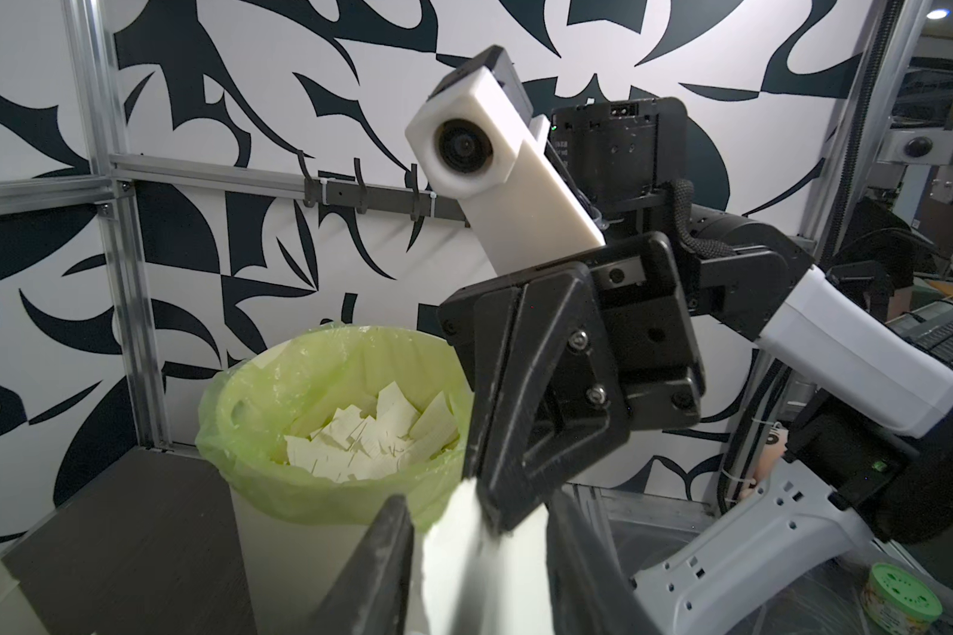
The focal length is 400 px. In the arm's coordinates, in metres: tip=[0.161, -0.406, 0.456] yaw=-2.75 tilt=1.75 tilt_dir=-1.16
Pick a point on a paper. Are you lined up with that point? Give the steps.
Paper: at (463, 578)
Where the gripper would land if lowered vertically: (470, 543)
Offset right in the image ≈ -0.002 m
Offset up in the image ≈ -0.004 m
Image right, in the arm's axes = (cos(yaw), sin(yaw)) = (cos(-2.75), sin(-2.75)) = (-0.924, -0.382)
Image up, in the arm's axes = (-sin(yaw), cos(yaw)) = (0.382, -0.924)
Move = offset right * image right + offset up * image up = -0.002 * (-0.924, -0.382) + (-0.004) * (0.382, -0.924) = (0.000, 0.004) m
Target = tip + move = (0.161, -0.406) + (0.000, 0.004) = (0.161, -0.402) m
Length of the move = sqrt(0.000^2 + 0.004^2) = 0.004 m
Lined up (within 0.02 m)? 0.004 < 0.02, so yes
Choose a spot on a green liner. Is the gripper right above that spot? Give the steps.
Green liner: at (321, 379)
Where the gripper would land if lowered vertically: (470, 543)
Offset right in the image ≈ -0.171 m
Offset up in the image ≈ 0.361 m
Image right, in the arm's axes = (cos(yaw), sin(yaw)) = (cos(-2.75), sin(-2.75)) = (-0.924, -0.382)
Image up, in the arm's axes = (-sin(yaw), cos(yaw)) = (0.382, -0.924)
Move = offset right * image right + offset up * image up = -0.171 * (-0.924, -0.382) + 0.361 * (0.382, -0.924) = (0.296, -0.268) m
Target = tip + move = (0.161, -0.406) + (0.296, -0.268) = (0.457, -0.674) m
Length of the move = sqrt(0.296^2 + (-0.268)^2) = 0.399 m
Lined up (within 0.02 m)? 0.399 >= 0.02, so no
